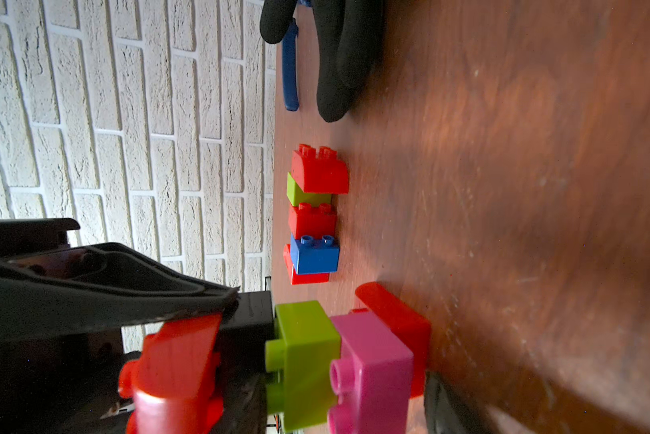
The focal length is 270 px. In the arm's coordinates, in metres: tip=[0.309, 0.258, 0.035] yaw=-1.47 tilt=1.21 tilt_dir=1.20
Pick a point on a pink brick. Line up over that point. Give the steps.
Pink brick: pixel (372, 382)
Spot straight below the gripper: (350, 389)
Offset right in the image ≈ 0.014 m
Offset up in the image ≈ 0.010 m
Image right, in the arm's axes = (cos(yaw), sin(yaw)) = (cos(-1.47), sin(-1.47)) = (0.101, -0.995)
Image up, in the arm's axes = (-sin(yaw), cos(yaw)) = (0.995, 0.101)
Move = offset right * image right + offset up * image up = 0.014 * (0.101, -0.995) + 0.010 * (0.995, 0.101) = (0.011, -0.013) m
Target = tip + move = (0.309, 0.258) + (0.011, -0.013) = (0.320, 0.245) m
Length of the move = sqrt(0.011^2 + (-0.013)^2) = 0.017 m
Lined up already (within 0.02 m)? 0.017 < 0.02, so yes
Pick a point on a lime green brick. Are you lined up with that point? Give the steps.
Lime green brick: pixel (307, 366)
Spot straight below the gripper: (350, 389)
Offset right in the image ≈ -0.003 m
Offset up in the image ≈ 0.009 m
Image right, in the arm's axes = (cos(yaw), sin(yaw)) = (cos(-1.47), sin(-1.47)) = (0.101, -0.995)
Image up, in the arm's axes = (-sin(yaw), cos(yaw)) = (0.995, 0.101)
Move = offset right * image right + offset up * image up = -0.003 * (0.101, -0.995) + 0.009 * (0.995, 0.101) = (0.009, 0.004) m
Target = tip + move = (0.309, 0.258) + (0.009, 0.004) = (0.318, 0.262) m
Length of the move = sqrt(0.009^2 + 0.004^2) = 0.010 m
Lined up (within 0.02 m)? 0.010 < 0.02, so yes
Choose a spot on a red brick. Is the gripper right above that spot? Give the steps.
Red brick: pixel (397, 320)
Spot straight below the gripper: (350, 389)
Offset right in the image ≈ -0.006 m, ignoring height (the point only appears right of the landing spot because of the viewpoint)
Offset up in the image ≈ 0.019 m
Image right, in the arm's axes = (cos(yaw), sin(yaw)) = (cos(-1.47), sin(-1.47)) = (0.101, -0.995)
Image up, in the arm's axes = (-sin(yaw), cos(yaw)) = (0.995, 0.101)
Move = offset right * image right + offset up * image up = -0.006 * (0.101, -0.995) + 0.019 * (0.995, 0.101) = (0.018, 0.008) m
Target = tip + move = (0.309, 0.258) + (0.018, 0.008) = (0.327, 0.266) m
Length of the move = sqrt(0.018^2 + 0.008^2) = 0.01970 m
Lined up (within 0.02 m)? 0.01970 < 0.02, so yes
